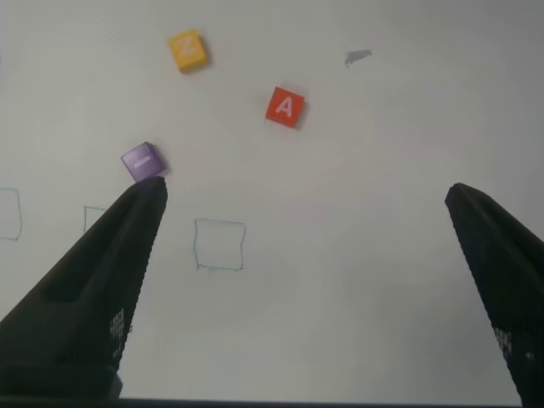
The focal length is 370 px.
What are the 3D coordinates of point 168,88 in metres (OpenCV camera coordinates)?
(-0.103, -0.114, 0.367)

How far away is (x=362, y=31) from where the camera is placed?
1.211 feet

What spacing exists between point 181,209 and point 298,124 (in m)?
0.145

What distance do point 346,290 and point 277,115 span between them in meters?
0.189

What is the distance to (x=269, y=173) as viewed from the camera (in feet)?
1.217

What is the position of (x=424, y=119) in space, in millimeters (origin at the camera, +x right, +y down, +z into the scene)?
(156, -86, 372)

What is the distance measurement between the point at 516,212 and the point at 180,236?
34.6cm

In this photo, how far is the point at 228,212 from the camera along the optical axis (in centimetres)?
37.1

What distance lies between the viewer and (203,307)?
0.373m

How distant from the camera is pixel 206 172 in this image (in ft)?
1.213

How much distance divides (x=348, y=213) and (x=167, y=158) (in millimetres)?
190

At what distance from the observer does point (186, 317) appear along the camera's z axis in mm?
373

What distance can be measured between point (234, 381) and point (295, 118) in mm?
272

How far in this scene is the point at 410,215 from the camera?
0.374 metres

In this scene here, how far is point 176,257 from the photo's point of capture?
1.217ft

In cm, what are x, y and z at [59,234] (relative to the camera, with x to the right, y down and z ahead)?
(-21.2, 3.0, 36.8)

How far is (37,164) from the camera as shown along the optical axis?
366mm

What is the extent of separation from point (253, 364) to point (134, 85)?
12.02 inches
